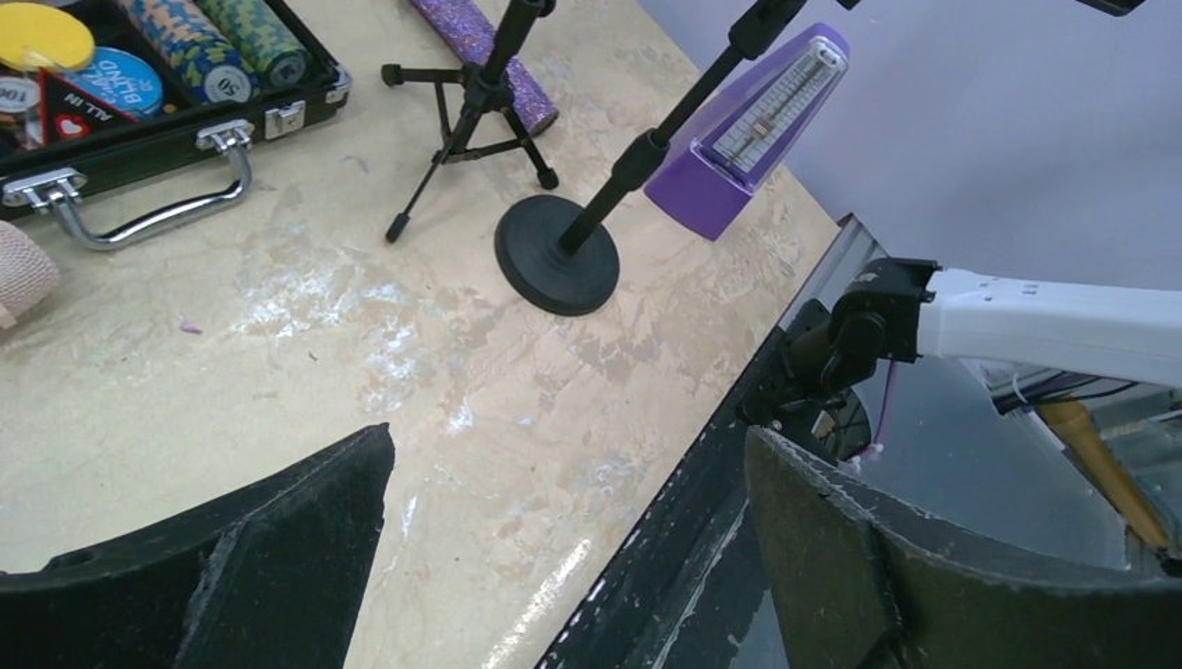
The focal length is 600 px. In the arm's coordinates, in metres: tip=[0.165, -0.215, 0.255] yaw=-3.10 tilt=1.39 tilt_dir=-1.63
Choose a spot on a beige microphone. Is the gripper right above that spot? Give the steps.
Beige microphone: at (31, 278)
Where the gripper would land: (376, 576)
Gap right in the image ~ -0.188 m
Gap up in the image ~ 0.116 m
Image right, in the arm's axes = (cos(yaw), sin(yaw)) = (cos(-3.10), sin(-3.10)) = (-0.999, -0.042)
Image up, in the arm's axes = (-sin(yaw), cos(yaw)) = (0.042, -0.999)
Move = gap right * image right + gap up * image up = -0.188 * (-0.999, -0.042) + 0.116 * (0.042, -0.999) = (0.193, -0.108) m
Goal = tip + move = (0.165, -0.215) + (0.193, -0.108) = (0.358, -0.323) m
Length of the move = sqrt(0.193**2 + (-0.108)**2) = 0.221 m
Lined up (within 0.02 m)? 0.221 >= 0.02, so no
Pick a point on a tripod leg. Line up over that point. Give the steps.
Tripod leg: at (548, 177)
Where the gripper would land: (376, 576)
Gap right in the image ~ 0.083 m
Gap up in the image ~ 0.326 m
Image right, in the arm's axes = (cos(yaw), sin(yaw)) = (cos(-3.10), sin(-3.10)) = (-0.999, -0.042)
Image up, in the arm's axes = (-sin(yaw), cos(yaw)) = (0.042, -0.999)
Move = gap right * image right + gap up * image up = 0.083 * (-0.999, -0.042) + 0.326 * (0.042, -0.999) = (-0.069, -0.329) m
Goal = tip + move = (0.165, -0.215) + (-0.069, -0.329) = (0.096, -0.544) m
Length of the move = sqrt((-0.069)**2 + (-0.329)**2) = 0.336 m
Lined up to begin with (within 0.02 m)? 0.336 >= 0.02, so no
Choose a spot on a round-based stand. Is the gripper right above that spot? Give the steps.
Round-based stand: at (559, 279)
Where the gripper would land: (376, 576)
Gap right in the image ~ 0.097 m
Gap up in the image ~ 0.224 m
Image right, in the arm's axes = (cos(yaw), sin(yaw)) = (cos(-3.10), sin(-3.10)) = (-0.999, -0.042)
Image up, in the arm's axes = (-sin(yaw), cos(yaw)) = (0.042, -0.999)
Move = gap right * image right + gap up * image up = 0.097 * (-0.999, -0.042) + 0.224 * (0.042, -0.999) = (-0.087, -0.228) m
Goal = tip + move = (0.165, -0.215) + (-0.087, -0.228) = (0.078, -0.443) m
Length of the move = sqrt((-0.087)**2 + (-0.228)**2) = 0.244 m
Lined up (within 0.02 m)? 0.244 >= 0.02, so no
